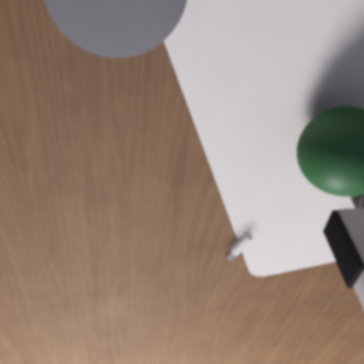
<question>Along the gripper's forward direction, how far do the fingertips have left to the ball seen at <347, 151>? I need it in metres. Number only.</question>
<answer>0.125</answer>
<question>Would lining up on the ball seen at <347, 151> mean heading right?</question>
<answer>yep</answer>
